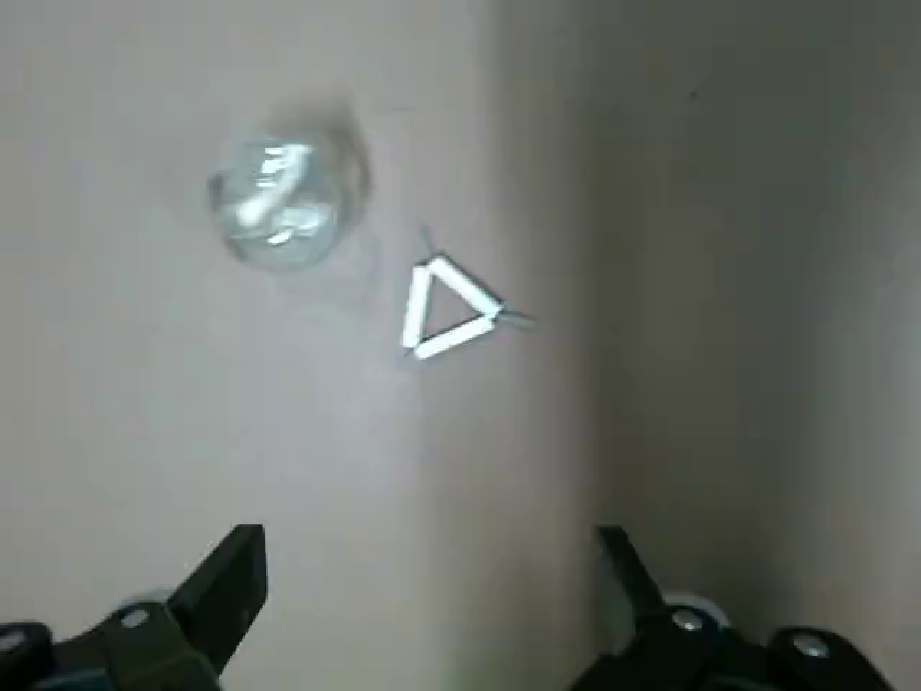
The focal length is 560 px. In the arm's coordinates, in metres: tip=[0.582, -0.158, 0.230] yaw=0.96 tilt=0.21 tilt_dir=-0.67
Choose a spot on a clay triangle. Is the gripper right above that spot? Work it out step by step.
Clay triangle: at (445, 310)
Where the gripper would land: (461, 313)
Error right in the picture ≈ -0.010 m
Error up in the picture ≈ 0.003 m
Picture right, in the arm's axes = (cos(yaw), sin(yaw)) = (cos(0.96), sin(0.96)) = (0.574, 0.819)
Picture up, in the arm's axes = (-sin(yaw), cos(yaw)) = (-0.819, 0.574)
Move = error right · picture right + error up · picture up = -0.010 · (0.574, 0.819) + 0.003 · (-0.819, 0.574) = (-0.008, -0.006) m
Goal = tip + move = (0.582, -0.158) + (-0.008, -0.006) = (0.574, -0.164) m
Length of the move = √((-0.008)² + (-0.006)²) = 0.010 m
Lined up (within 0.02 m)? 0.010 < 0.02, so yes
